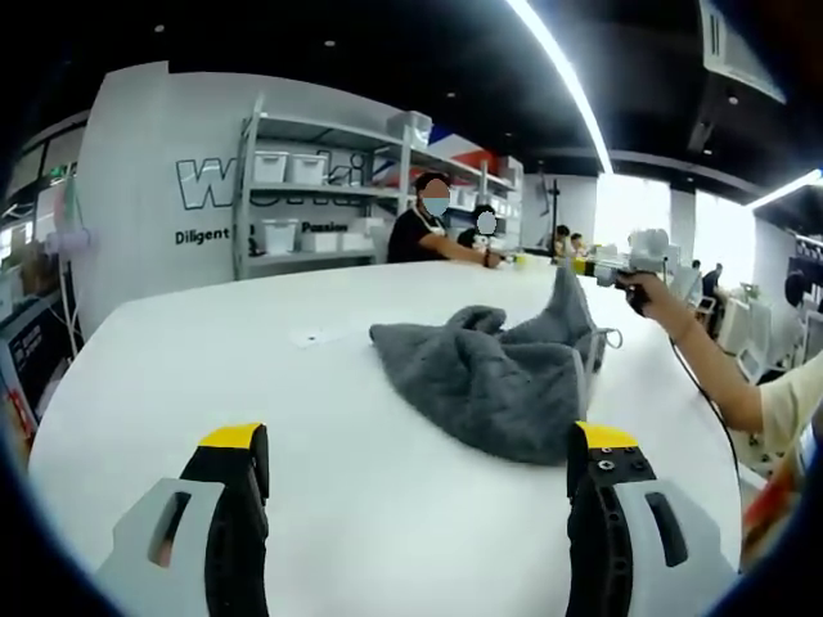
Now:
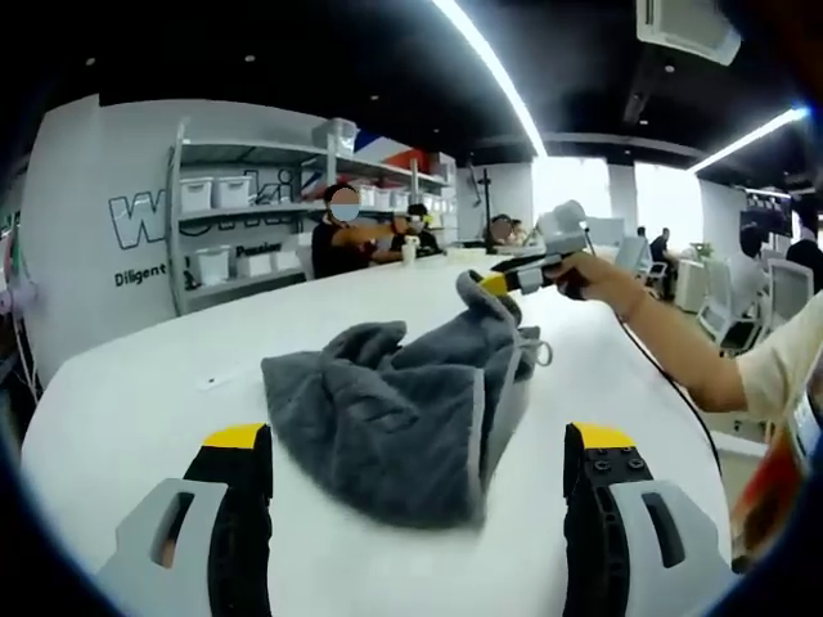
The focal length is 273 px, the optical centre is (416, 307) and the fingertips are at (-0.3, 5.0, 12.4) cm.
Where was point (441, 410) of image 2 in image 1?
[548, 376]
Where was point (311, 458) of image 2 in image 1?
[440, 407]
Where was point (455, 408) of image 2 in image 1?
[559, 375]
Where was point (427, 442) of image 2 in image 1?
[542, 398]
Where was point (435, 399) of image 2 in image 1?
[542, 368]
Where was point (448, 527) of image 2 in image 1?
[556, 466]
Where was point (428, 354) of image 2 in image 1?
[528, 336]
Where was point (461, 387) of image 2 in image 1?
[562, 360]
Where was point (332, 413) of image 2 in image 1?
[466, 370]
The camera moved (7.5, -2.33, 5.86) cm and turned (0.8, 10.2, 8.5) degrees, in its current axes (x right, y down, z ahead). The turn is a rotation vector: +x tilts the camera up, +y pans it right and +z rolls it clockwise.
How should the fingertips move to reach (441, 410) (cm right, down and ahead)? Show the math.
In image 1: (548, 376)
Lens distortion: too large to triangulate
Estimated depth: about 19.6 cm
Right of the camera: about 1.9 cm
Down from the camera: about 7.8 cm
Offset = (right, down, depth) - fingertips = (1.9, 7.8, 19.6) - (-0.3, 5.0, 12.4) = (2.2, 2.8, 7.2) cm
Between the fingers? no
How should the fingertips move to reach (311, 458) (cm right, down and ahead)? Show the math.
In image 1: (440, 407)
Lens distortion: too large to triangulate
Estimated depth: about 17.6 cm
Right of the camera: about -8.1 cm
Down from the camera: about 11.6 cm
Offset = (right, down, depth) - fingertips = (-8.1, 11.6, 17.6) - (-0.3, 5.0, 12.4) = (-7.8, 6.6, 5.2) cm
Between the fingers? no
